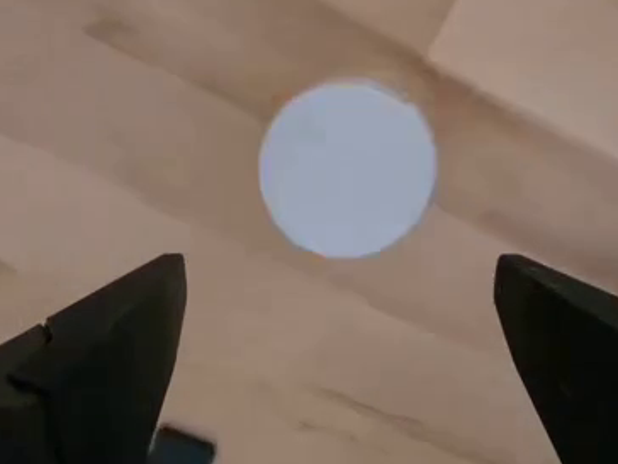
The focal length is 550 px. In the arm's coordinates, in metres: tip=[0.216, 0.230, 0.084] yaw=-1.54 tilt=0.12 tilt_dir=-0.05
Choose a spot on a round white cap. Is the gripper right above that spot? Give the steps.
Round white cap: pixel (348, 169)
Where the gripper would land: (336, 224)
Offset right in the picture ≈ 0.002 m
Offset up in the picture ≈ 0.014 m
Picture right, in the arm's axes = (cos(yaw), sin(yaw)) = (cos(-1.54), sin(-1.54)) = (0.031, -1.000)
Picture up, in the arm's axes = (-sin(yaw), cos(yaw)) = (1.000, 0.031)
Move = offset right × picture right + offset up × picture up = 0.002 × (0.031, -1.000) + 0.014 × (1.000, 0.031) = (0.014, -0.002) m
New position = tip + move = (0.216, 0.230) + (0.014, -0.002) = (0.230, 0.228) m
Length of the move = √(0.014² + (-0.002)²) = 0.014 m
Lined up (within 0.02 m)? 0.014 < 0.02, so yes
